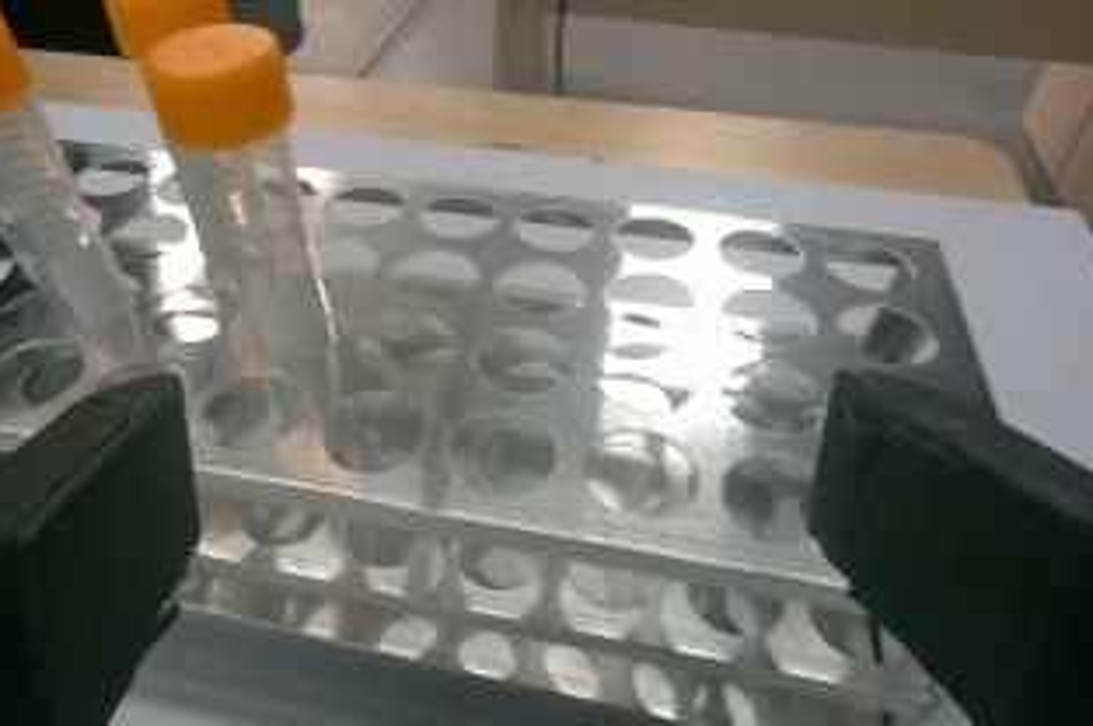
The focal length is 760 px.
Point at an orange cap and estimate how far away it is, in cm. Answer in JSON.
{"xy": [218, 64], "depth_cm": 10.9}
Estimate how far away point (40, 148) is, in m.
0.14
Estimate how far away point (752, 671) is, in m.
0.14
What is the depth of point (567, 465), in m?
0.13
